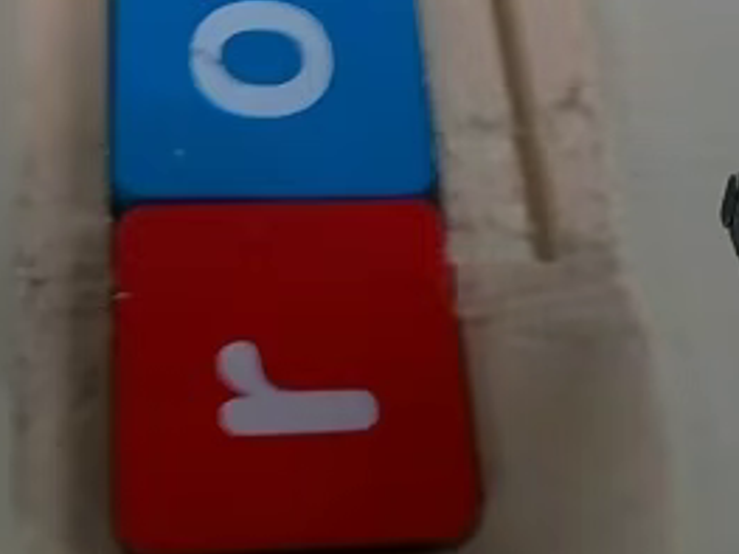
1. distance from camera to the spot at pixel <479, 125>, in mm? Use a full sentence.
The spot at pixel <479, 125> appears at a camera distance of 115 millimeters.
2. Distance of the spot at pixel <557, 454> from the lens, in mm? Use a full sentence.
Measured from the camera, the spot at pixel <557, 454> is 106 millimeters away.
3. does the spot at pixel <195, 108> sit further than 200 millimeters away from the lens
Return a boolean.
false
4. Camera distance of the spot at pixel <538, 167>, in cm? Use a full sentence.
The camera is separated from the spot at pixel <538, 167> by 11.5 centimeters.
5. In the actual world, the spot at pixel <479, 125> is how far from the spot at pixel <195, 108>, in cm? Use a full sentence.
The 3D distance between the spot at pixel <479, 125> and the spot at pixel <195, 108> comes to 3.0 centimeters.
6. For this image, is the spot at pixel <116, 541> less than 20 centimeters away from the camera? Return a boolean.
true
